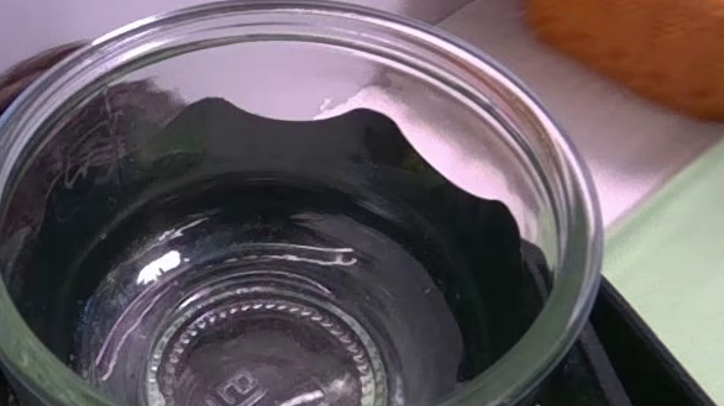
Estimate the distance that separates point (187,191) and point (124,103). [millimetres] Just the number.
Answer: 20
what is the distance from camera to point (615,204) minus the distance to point (98,293)
[millimetres] Just the number.
Answer: 271
What distance separates point (694,57) from the camera, in millimetres? Just the number.
Answer: 406
Need depth of point (187,191) from the camera. [millimetres] Just the number.
Answer: 140
Q: distance between point (63,157) and point (31,132), in millimetres? Just the number.
Answer: 8
From the camera, how far is point (124,103), in millimetres? Just the number.
Answer: 128
How far is point (31,132) from me, looking through this camera, in millimetres? Just the number.
Answer: 113
